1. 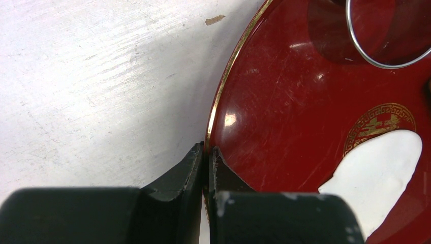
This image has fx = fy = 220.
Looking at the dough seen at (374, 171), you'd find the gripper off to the left in this shot.
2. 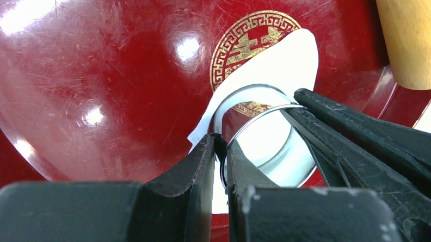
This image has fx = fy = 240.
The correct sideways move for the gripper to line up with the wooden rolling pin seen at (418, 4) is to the right.
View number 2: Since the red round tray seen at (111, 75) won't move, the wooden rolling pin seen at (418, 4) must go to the left in the image to meet it.
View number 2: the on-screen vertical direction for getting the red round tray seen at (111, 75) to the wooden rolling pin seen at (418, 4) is up
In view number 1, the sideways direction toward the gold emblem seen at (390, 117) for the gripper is right.
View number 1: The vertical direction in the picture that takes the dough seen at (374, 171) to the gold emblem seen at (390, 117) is up.
